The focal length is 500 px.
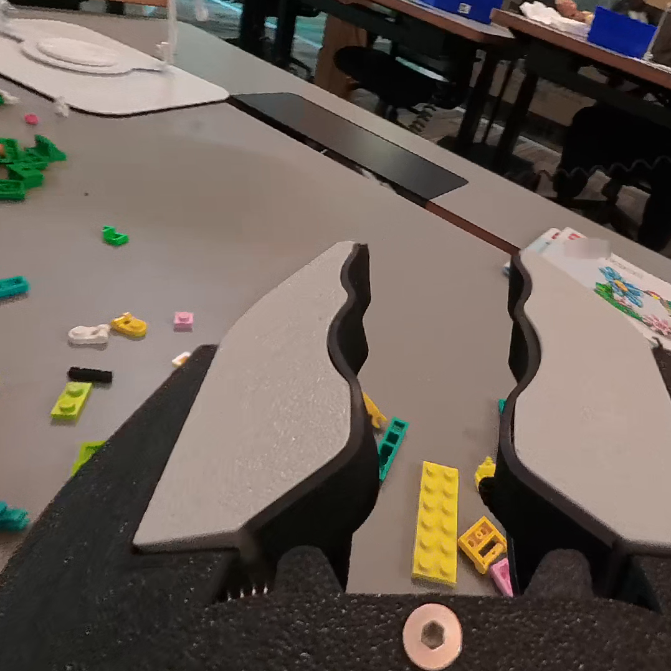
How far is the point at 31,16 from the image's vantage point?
59.6 cm

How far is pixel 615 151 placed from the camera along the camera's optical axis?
159.9 centimetres

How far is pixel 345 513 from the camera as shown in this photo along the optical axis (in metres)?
0.075

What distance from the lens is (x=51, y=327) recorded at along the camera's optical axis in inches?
9.81

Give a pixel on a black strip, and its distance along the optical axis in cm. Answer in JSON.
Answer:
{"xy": [351, 146], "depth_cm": 50.7}

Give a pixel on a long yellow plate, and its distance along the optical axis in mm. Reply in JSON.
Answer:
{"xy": [437, 521], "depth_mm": 196}

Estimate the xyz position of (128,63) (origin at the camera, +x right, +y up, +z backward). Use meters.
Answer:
(-0.193, 0.271, -0.524)

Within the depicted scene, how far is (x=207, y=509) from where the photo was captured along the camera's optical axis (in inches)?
2.82

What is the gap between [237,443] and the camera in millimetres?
79

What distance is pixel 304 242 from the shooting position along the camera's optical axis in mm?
344

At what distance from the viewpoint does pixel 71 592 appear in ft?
0.217
